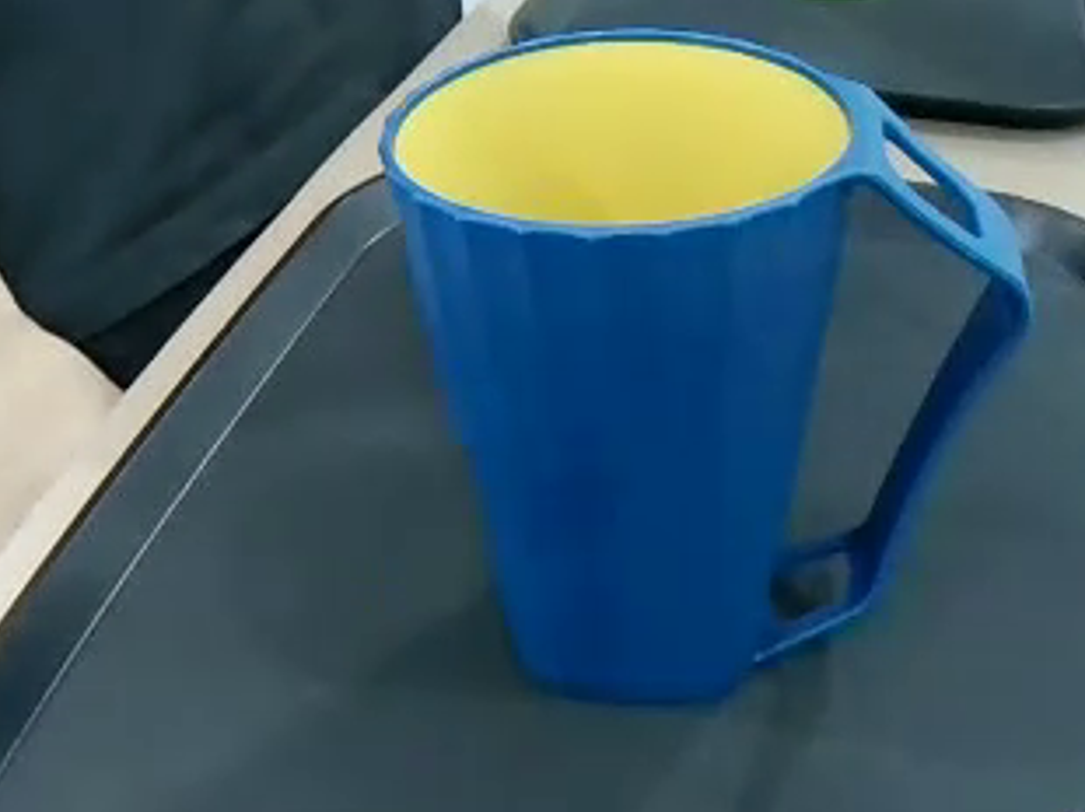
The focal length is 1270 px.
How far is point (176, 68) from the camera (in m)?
0.40
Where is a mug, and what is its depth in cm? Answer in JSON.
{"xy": [656, 362], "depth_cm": 19.0}
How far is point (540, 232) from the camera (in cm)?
17.4
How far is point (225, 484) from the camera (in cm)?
30.8
